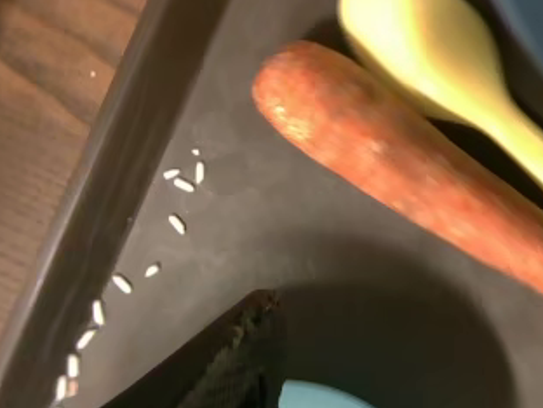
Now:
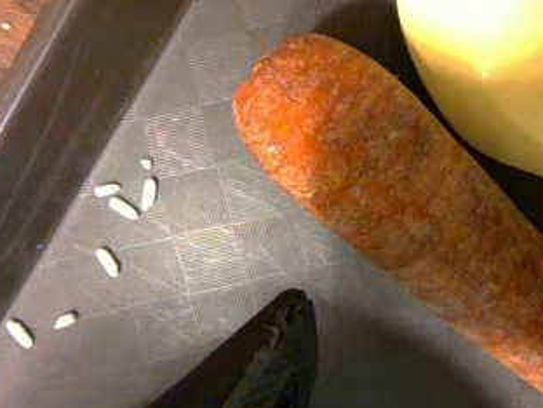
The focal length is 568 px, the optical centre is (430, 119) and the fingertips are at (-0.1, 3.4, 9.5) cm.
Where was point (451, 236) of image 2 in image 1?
[399, 149]
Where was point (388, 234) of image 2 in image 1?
[359, 152]
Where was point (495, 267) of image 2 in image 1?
[430, 166]
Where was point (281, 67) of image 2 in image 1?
[280, 58]
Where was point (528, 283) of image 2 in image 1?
[454, 176]
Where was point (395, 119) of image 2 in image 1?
[355, 81]
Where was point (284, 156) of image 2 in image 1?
[288, 111]
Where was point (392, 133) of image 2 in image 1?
[354, 89]
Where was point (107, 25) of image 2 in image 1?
[162, 64]
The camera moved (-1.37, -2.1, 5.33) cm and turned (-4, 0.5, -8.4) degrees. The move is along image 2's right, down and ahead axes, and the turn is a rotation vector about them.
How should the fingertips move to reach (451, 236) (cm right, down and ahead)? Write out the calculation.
Same point in image 1: (399, 149)
Lens distortion: small
Corrected for the turn = (399, 149) rotated by (4, -0.5, 8.4) degrees = (393, 104)
Parallax in y = 104 - 236 = -132 px
Pixels from centre = 104 - 119 = -15 px
Depth = (focal length · move down - pixels from centre · move ahead) / parallax = (568 · (-2.1) - (-15) · 5.33) / (-132) = (-1192.8 - (-79.95)) / (-132) = -1112.85 / (-132) = 8.4 cm
Right of the camera = (x - centre x) · depth / focal length = (451 - 430) · 8.4 / 568 = 0.3 cm
Down from the camera = (y - centre y) · depth / focal length = (236 - 119) · 8.4 / 568 = 1.7 cm
From the fingertips = (right, down, depth) - fingertips = (0.3, 1.7, 8.4) - (-0.1, 3.4, 9.5) = (0.4, -1.7, -1.1) cm
If I closed now, would that point be between the fingertips? no
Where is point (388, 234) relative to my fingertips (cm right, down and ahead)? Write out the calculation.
Same point in image 1: (359, 152)
Lens distortion: small
Corrected for the turn = (359, 152) rotated by (4, -0.5, 8.4) degrees = (353, 101)
Parallax in y = 101 - 234 = -133 px
Pixels from centre = 101 - 119 = -18 px
Depth = (focal length · move down - pixels from centre · move ahead) / parallax = (568 · (-2.1) - (-18) · 5.33) / (-133) = (-1192.8 - (-95.94)) / (-133) = -1096.86 / (-133) = 8.2 cm
Right of the camera = (x - centre x) · depth / focal length = (388 - 430) · 8.2 / 568 = -0.6 cm
Down from the camera = (y - centre y) · depth / focal length = (234 - 119) · 8.2 / 568 = 1.7 cm
From the fingertips = (right, down, depth) - fingertips = (-0.6, 1.7, 8.2) - (-0.1, 3.4, 9.5) = (-0.5, -1.7, -1.3) cm
If I closed now, would that point be between the fingertips? no
